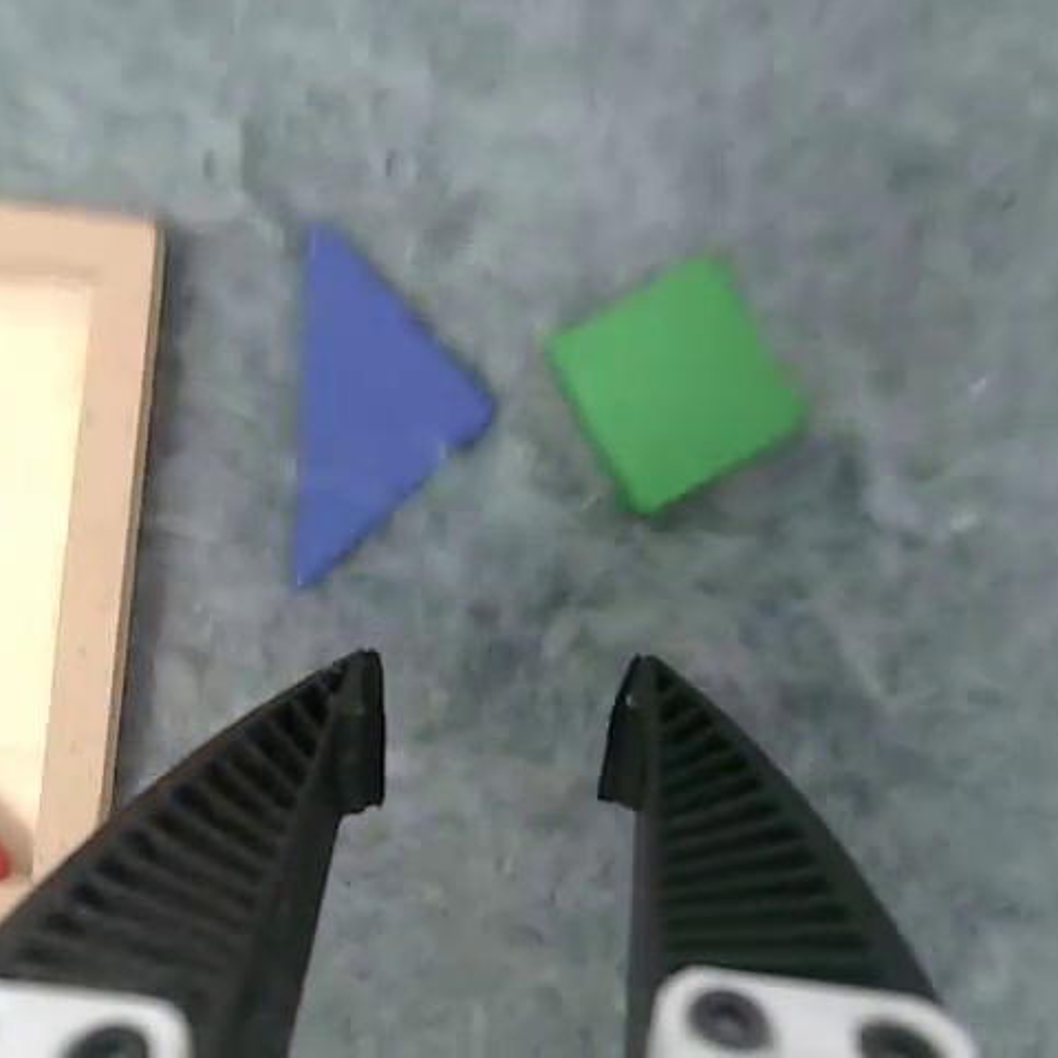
(1) Suppose the dark blue triangle is moved to where the green square now sits. Which way does it go in the image, left or right?
A) left
B) right
Solution: B
(2) Imagine showing someone this image flipped left-to-right; which object would they see farther right, the dark blue triangle or the green square?
A) the green square
B) the dark blue triangle
Solution: B
